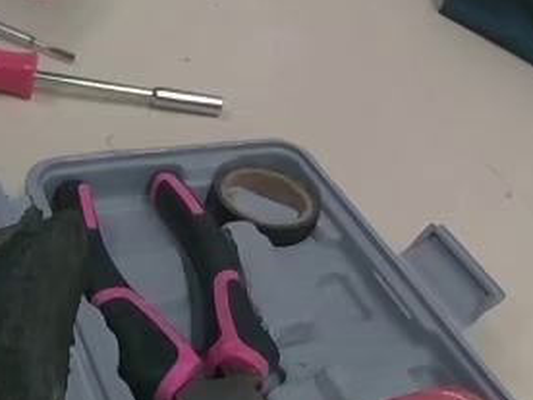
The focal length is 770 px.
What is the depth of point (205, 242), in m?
0.27
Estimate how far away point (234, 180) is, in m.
0.31
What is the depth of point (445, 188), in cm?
38.2
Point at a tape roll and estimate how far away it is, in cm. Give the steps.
Location: (271, 198)
Edge pixels: (215, 180), (315, 219)
Size in the image = √((315 − 215)² + (219 − 180)²) = 107 px
Physical size ≈ 4.3 cm
Distance = focal length × physical size ÷ size in the image = 770 × 4.3 ÷ 107 = 30.9 cm
